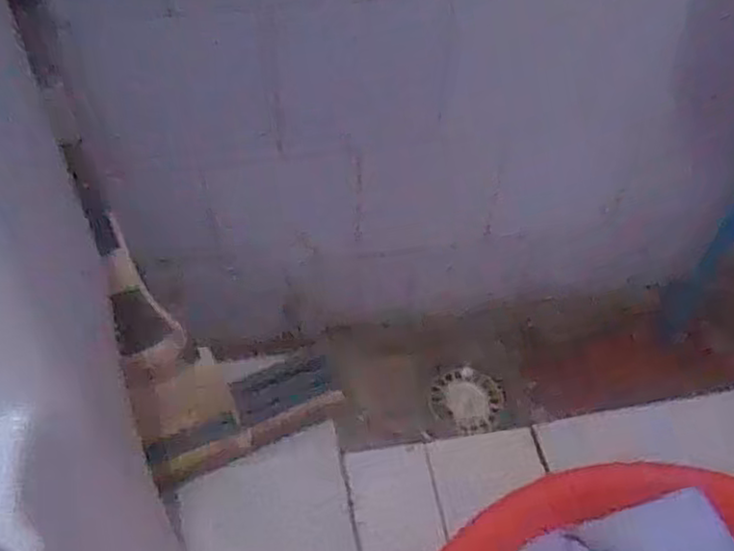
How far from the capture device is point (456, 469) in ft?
2.56

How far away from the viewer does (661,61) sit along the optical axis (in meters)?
0.73

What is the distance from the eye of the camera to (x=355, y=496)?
0.77 meters

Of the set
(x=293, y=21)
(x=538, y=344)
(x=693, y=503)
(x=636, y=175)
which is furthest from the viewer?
(x=538, y=344)

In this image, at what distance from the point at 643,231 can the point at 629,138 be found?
4.85 inches

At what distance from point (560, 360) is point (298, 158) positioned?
0.44 meters

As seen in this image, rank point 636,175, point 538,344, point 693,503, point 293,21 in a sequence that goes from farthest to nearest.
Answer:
point 538,344
point 636,175
point 293,21
point 693,503

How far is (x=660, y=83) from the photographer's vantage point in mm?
738

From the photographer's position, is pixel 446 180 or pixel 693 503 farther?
pixel 446 180

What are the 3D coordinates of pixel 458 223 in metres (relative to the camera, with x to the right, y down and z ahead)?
(0.112, -0.064, 0.844)

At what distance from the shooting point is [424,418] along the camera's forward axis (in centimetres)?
86.1

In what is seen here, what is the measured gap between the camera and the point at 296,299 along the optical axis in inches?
31.71

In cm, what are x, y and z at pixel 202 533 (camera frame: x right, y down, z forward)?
(-17.7, 27.7, 74.2)

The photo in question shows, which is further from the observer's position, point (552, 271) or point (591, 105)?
point (552, 271)

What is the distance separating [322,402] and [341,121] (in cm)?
32.7

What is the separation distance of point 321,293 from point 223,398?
16.5 centimetres

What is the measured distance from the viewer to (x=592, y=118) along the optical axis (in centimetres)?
78.2

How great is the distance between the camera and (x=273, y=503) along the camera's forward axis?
77.2 centimetres

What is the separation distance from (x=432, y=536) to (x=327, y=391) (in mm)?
200

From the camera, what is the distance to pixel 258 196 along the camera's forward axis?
30.17 inches

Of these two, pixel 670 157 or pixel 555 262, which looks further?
pixel 555 262

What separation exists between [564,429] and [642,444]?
9.8 cm

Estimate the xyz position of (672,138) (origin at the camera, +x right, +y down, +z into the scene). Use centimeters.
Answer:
(33.8, -15.2, 76.3)
